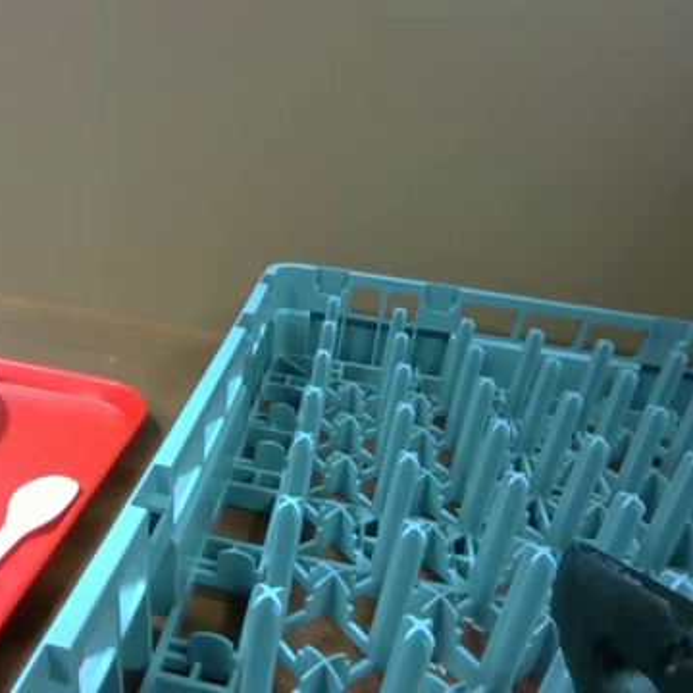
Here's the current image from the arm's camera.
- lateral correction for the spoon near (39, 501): Left.
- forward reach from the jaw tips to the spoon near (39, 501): 9.1 in.
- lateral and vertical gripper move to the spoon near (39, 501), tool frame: Left by 5.3 in and down by 6.7 in.
